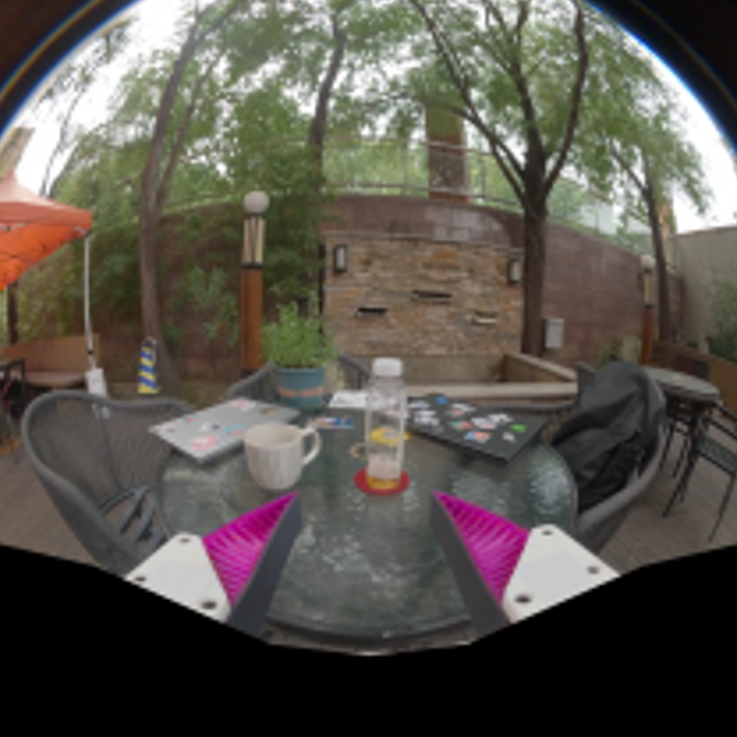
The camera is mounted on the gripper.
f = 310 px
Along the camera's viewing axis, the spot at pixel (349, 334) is 3.45 m out.
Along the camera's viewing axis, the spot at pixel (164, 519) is 0.31 m out.
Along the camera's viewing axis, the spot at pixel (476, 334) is 3.56 m out.
